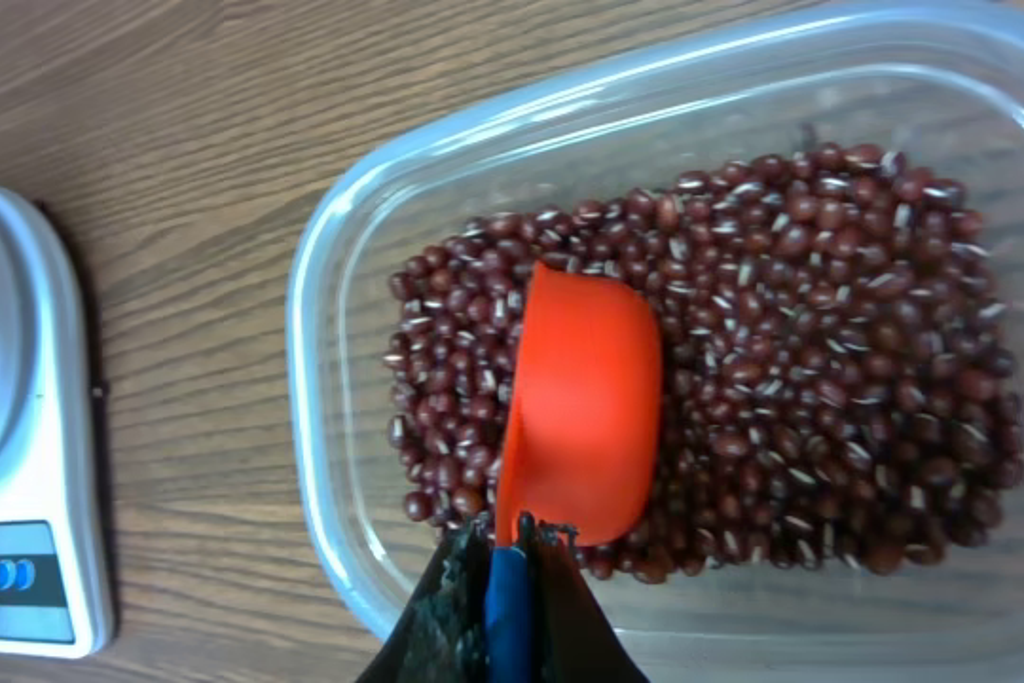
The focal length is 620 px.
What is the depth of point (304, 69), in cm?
23.7
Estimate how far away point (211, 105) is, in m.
0.26
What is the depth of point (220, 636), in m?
0.25
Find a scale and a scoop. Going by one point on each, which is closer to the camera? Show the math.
Scale: pixel (16, 579), depth ≈ 27.3 cm
Scoop: pixel (579, 446), depth ≈ 12.3 cm
Compare the depths: 12.3 < 27.3
Answer: scoop
